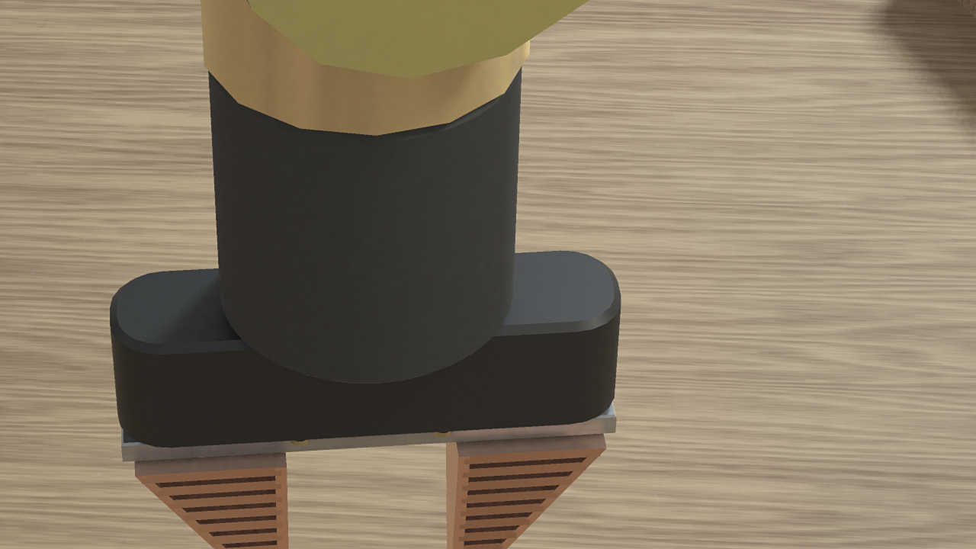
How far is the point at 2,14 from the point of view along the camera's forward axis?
4.648 feet

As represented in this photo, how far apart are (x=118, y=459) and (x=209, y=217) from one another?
16.8 centimetres

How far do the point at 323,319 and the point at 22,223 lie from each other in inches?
29.09

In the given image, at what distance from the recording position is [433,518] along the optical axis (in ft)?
3.736

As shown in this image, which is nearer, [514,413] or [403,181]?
[403,181]

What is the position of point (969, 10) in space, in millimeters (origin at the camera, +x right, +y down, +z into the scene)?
(259, -142, 1416)

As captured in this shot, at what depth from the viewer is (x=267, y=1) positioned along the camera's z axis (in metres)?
0.490

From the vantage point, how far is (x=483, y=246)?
1.890 feet

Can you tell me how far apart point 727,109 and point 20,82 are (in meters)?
0.367

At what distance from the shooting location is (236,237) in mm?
576

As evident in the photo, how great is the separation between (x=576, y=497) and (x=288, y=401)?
1.801ft

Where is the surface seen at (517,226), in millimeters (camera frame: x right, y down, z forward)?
(14, -24, 1285)

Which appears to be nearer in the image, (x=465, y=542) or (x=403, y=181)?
(x=403, y=181)

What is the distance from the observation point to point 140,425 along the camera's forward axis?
61.2 cm

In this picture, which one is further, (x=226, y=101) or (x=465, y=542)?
(x=465, y=542)

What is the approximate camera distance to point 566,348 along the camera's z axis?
60.9cm

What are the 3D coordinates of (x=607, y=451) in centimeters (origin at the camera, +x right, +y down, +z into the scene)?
(5.3, 7.8, 116.9)

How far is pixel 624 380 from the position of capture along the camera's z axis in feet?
3.946

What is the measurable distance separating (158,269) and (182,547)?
182mm

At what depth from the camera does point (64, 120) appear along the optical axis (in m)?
1.348

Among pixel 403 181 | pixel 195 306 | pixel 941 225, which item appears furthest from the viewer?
pixel 941 225

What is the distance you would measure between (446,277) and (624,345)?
0.653 metres

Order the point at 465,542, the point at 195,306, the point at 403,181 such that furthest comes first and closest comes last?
the point at 465,542 > the point at 195,306 > the point at 403,181
